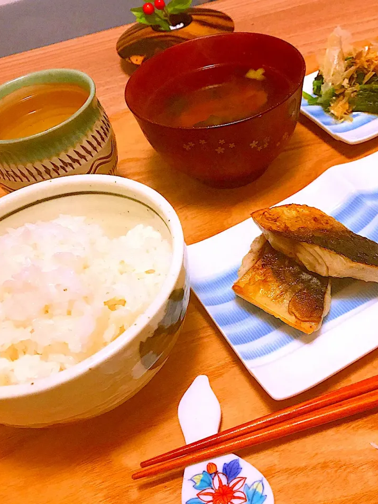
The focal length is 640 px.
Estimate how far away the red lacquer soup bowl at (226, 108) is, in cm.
40.2
